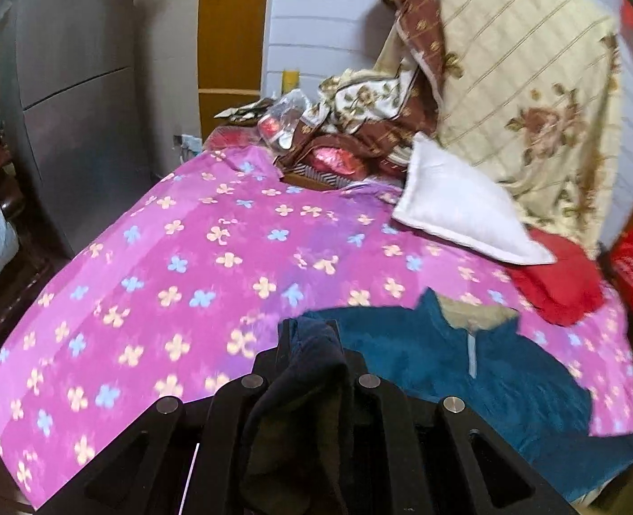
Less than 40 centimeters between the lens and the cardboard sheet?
not in frame
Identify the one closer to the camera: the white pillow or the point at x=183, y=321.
the point at x=183, y=321
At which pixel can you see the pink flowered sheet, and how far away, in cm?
x=186, y=257, 47 centimeters
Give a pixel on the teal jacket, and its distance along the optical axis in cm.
x=467, y=365, 35 centimeters
